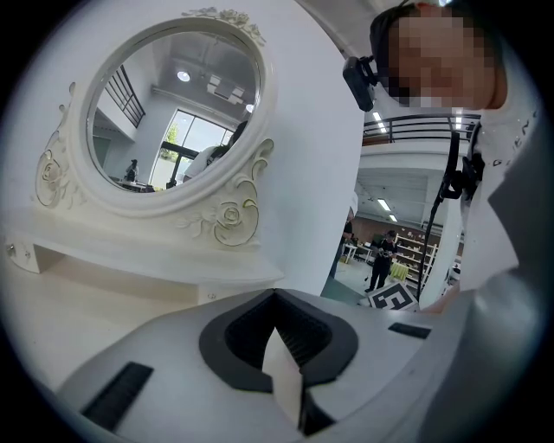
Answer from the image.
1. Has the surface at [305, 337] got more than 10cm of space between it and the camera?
nope
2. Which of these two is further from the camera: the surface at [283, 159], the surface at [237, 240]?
the surface at [283, 159]
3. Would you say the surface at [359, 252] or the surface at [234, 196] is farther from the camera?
the surface at [359, 252]
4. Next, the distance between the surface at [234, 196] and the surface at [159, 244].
approximately 21.0cm
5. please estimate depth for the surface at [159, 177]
approximately 23.2cm
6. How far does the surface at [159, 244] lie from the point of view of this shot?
approximately 23.5cm
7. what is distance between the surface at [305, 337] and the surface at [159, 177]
approximately 37.4cm
